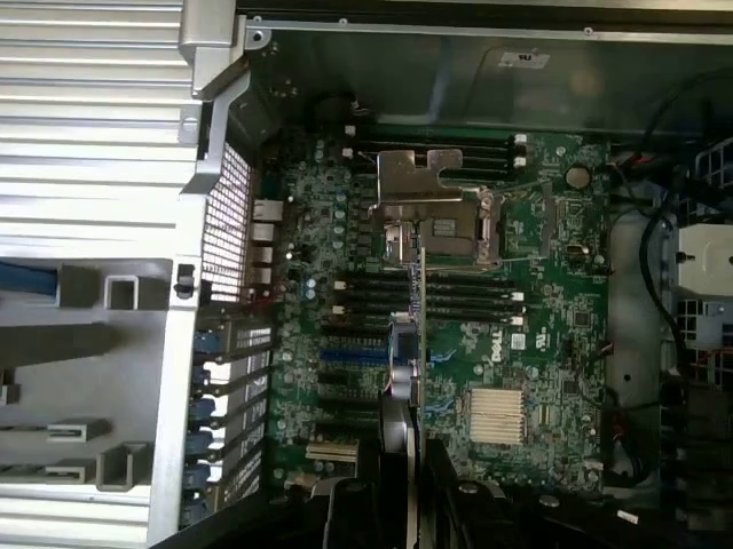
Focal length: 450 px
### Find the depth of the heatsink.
37.5 cm.

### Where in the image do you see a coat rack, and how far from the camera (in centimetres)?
Not in frame.

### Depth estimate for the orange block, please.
Not visible.

